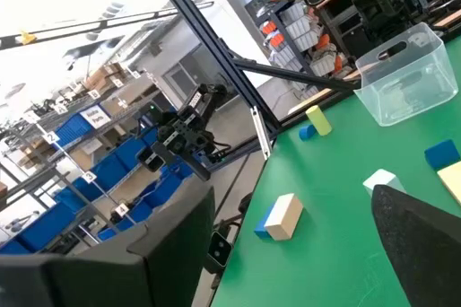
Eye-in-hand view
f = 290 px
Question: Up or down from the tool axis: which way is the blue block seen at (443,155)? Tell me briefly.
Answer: It's down.

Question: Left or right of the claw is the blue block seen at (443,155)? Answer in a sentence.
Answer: To line up with the blue block seen at (443,155), the gripper must shift right.

